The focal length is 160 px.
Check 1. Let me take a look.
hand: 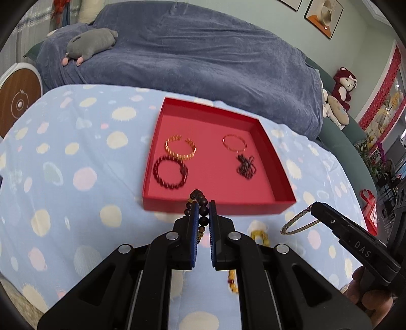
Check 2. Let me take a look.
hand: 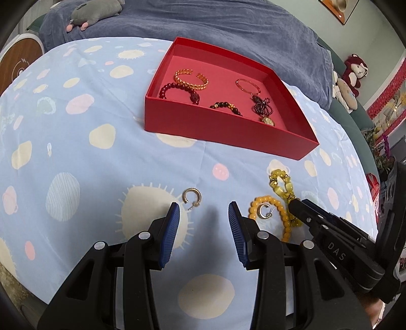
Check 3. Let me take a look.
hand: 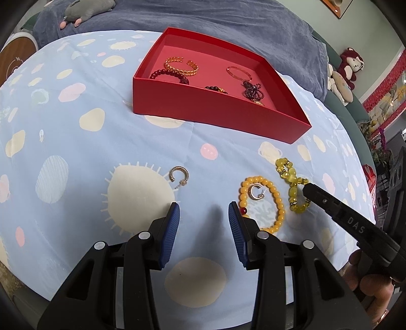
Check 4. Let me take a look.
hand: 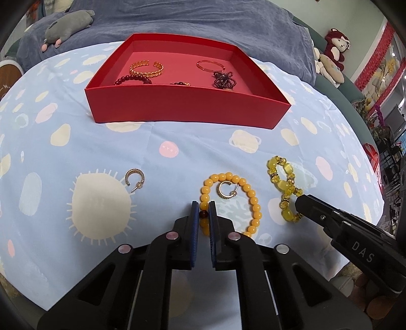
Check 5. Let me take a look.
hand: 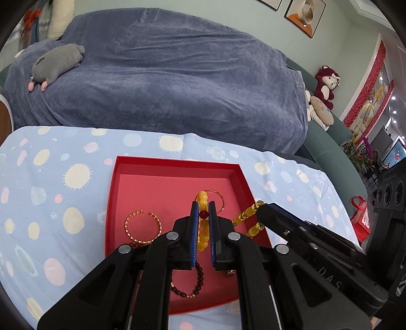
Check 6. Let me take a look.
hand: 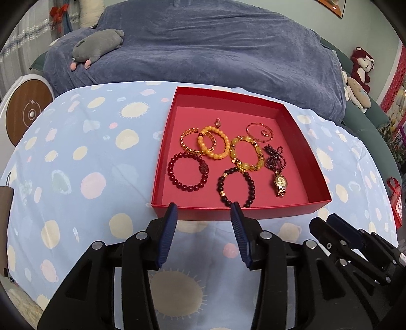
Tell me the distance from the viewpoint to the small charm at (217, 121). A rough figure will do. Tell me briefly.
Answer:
Somewhere near 29 cm.
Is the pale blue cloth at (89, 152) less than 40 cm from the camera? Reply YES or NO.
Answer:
YES
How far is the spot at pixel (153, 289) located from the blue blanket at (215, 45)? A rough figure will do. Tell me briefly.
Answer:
About 122 cm, straight-line.
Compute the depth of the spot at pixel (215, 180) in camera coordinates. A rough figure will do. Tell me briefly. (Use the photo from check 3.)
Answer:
About 15 cm from the camera.
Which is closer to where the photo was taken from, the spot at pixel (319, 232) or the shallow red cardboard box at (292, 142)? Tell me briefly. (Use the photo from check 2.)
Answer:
That would be the spot at pixel (319, 232).
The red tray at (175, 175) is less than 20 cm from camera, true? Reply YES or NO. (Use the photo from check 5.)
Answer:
NO
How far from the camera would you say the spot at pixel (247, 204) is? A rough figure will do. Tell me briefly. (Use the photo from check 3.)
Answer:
Estimated at 15 cm.
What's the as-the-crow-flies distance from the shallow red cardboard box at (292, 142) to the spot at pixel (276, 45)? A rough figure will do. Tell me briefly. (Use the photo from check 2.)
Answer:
Approximately 121 cm.
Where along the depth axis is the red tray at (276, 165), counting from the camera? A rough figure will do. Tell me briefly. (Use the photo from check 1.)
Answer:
Depth: 30 cm.
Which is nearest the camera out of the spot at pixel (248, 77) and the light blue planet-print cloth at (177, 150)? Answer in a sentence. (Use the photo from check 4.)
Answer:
The light blue planet-print cloth at (177, 150) is nearer the lens.
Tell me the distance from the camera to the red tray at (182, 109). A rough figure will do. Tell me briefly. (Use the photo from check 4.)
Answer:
It's roughly 16 cm from the lens.
